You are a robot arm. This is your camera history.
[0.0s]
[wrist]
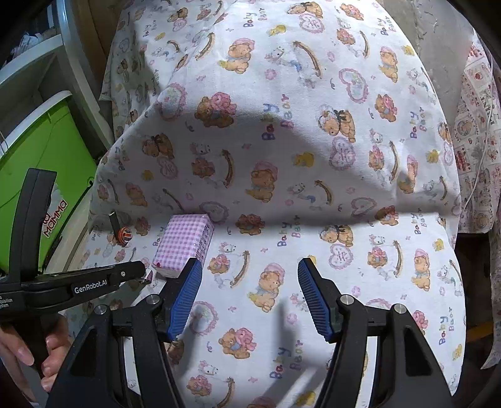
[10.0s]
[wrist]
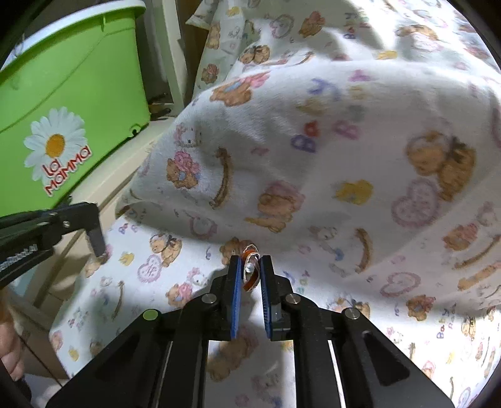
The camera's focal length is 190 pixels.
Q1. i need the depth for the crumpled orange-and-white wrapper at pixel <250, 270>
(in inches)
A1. 4.5 inches.

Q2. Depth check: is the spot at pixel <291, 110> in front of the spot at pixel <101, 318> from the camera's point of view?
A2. Yes.

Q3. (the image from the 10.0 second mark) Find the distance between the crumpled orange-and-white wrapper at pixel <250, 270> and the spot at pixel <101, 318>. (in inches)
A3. 6.0 inches.

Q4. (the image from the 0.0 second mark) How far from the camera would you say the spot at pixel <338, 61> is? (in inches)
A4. 4.7 inches.

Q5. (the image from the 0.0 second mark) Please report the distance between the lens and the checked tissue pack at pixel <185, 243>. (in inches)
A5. 7.5 inches.

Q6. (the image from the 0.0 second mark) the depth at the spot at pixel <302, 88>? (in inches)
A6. 4.9 inches.

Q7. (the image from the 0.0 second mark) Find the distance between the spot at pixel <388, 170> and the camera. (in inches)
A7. 5.9 inches.

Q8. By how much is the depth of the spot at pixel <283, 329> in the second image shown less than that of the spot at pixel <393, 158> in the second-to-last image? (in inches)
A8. 3.4 inches.

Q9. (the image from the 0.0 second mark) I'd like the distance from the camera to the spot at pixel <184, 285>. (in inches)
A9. 3.4 inches.

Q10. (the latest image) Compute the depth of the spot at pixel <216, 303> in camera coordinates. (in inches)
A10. 2.8 inches.

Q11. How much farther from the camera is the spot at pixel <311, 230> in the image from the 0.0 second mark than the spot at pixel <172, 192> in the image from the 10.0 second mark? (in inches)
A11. 3.3 inches.

